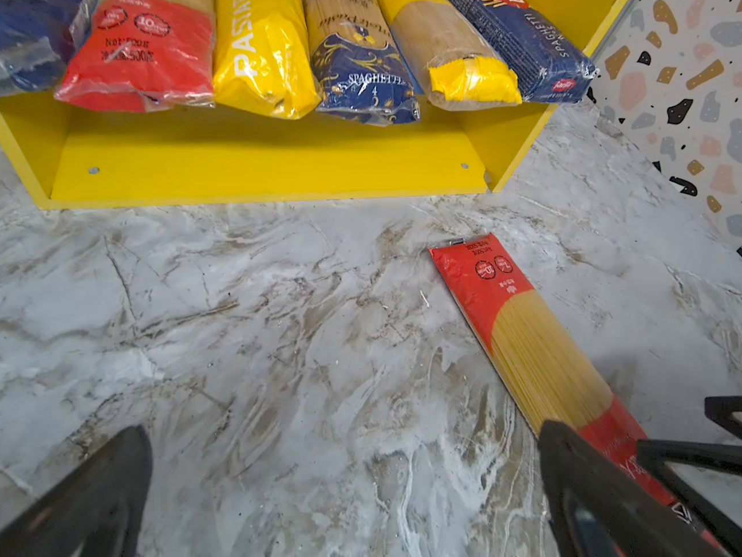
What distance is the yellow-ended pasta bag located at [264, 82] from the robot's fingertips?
22.9 cm.

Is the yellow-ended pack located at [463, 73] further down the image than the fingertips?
No.

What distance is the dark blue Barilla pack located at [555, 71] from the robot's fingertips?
35.2 cm.

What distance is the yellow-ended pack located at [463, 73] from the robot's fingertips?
28.8 cm.

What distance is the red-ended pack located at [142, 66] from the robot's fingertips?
23.6 cm.

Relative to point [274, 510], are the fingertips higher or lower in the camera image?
Higher.

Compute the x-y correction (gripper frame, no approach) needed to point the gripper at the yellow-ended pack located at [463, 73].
9.7 cm right / 5.5 cm up.

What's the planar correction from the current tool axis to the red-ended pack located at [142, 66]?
12.1 cm left / 6.7 cm up.

